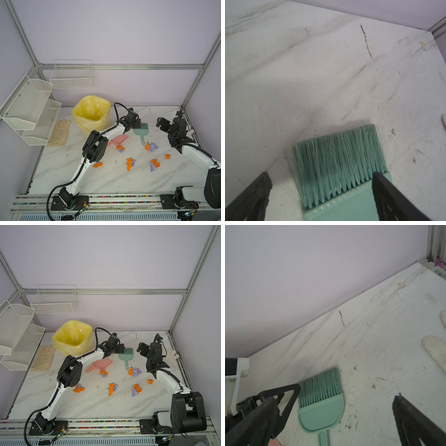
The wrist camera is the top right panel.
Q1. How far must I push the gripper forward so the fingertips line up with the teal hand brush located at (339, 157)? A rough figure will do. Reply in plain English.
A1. The teal hand brush located at (339, 157) is 5 centimeters ahead.

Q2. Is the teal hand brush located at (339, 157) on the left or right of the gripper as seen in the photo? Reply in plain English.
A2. It's right for the teal hand brush located at (339, 157).

